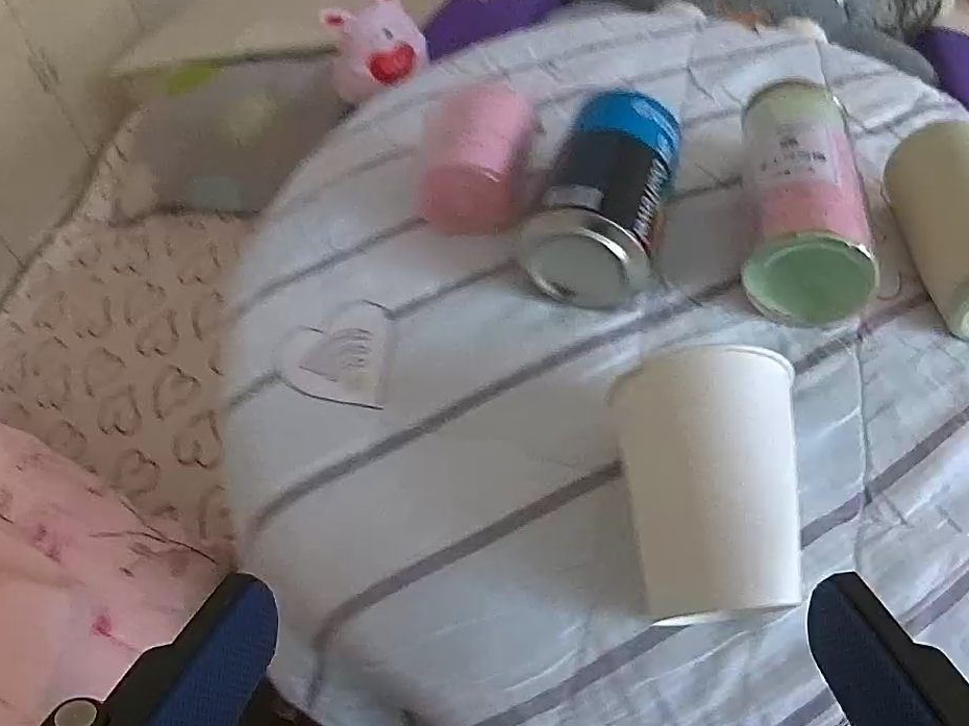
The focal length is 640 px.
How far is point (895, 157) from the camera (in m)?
0.30
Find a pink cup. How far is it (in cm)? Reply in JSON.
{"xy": [479, 133], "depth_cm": 32.1}
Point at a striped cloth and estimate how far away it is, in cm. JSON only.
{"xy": [445, 543], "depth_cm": 25.6}
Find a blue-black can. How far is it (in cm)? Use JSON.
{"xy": [590, 236], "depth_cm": 27.3}
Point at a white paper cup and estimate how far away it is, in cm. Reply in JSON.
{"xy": [705, 420], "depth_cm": 20.9}
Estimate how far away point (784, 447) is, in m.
0.21
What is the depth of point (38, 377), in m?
0.92
